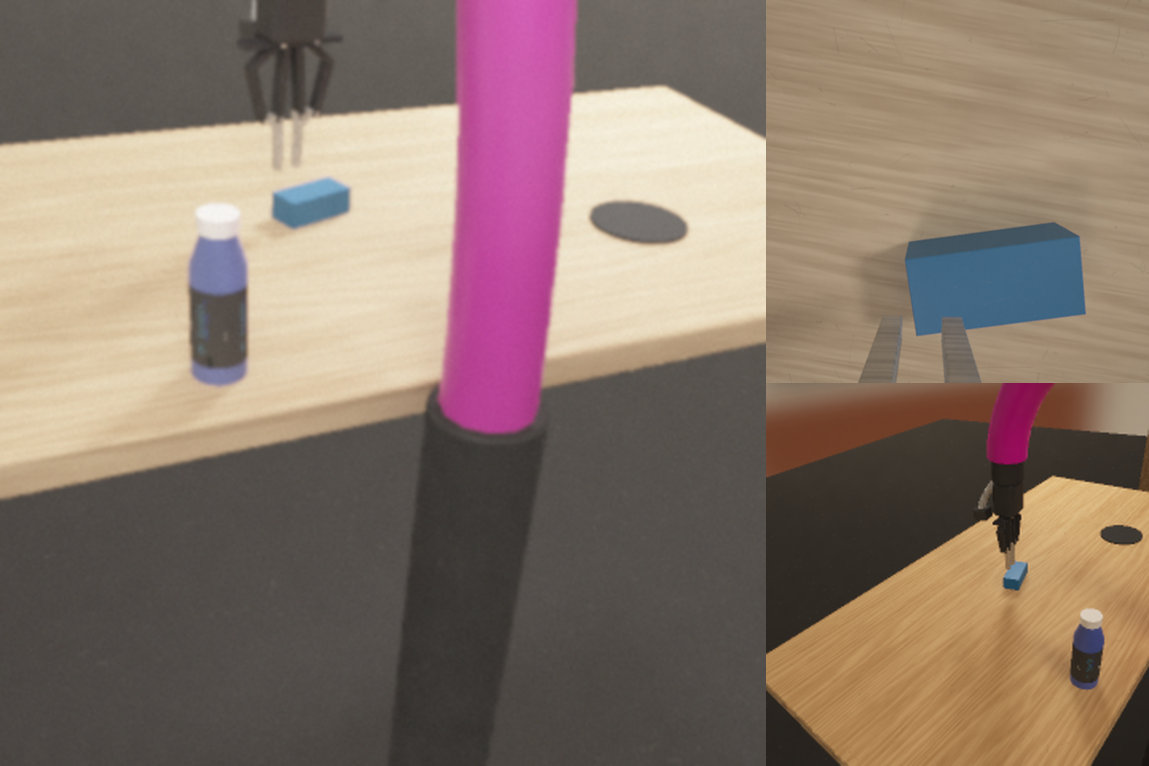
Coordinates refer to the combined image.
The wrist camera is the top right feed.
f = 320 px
Prompt: Could you figure out which of the block at pixel (996,277) and the spot at (899,299) is farther away? Answer in a sentence.
Response: That's the spot at (899,299).

Prompt: If I'm looking through this camera, how far away is the spot at (1053,95)? A rough figure will do. Tell me briefly.
Response: About 15 centimeters.

Prompt: What's the distance to the spot at (899,42) from the camera position? A rough figure will do. Tell me briefly.
Response: 14 centimeters, roughly.

Prompt: How far back from the lens is the spot at (1136,268)? A rough figure will do. Tell me briefly.
Response: Approximately 17 centimeters.

Prompt: the depth at the spot at (853,74)? A rough figure will do. Tell me briefly.
Response: Roughly 14 centimeters from the viewpoint.

Prompt: I want the one farther from the camera, the spot at (1028,318) or the spot at (1107,367). Answer in a sentence.
Response: The spot at (1107,367) is the more distant one.

Prompt: Could you work out the distance between the block at pixel (996,277) and the spot at (853,74)? A rough figure will do. Answer in a sentence.
Response: It's about 11 centimeters.

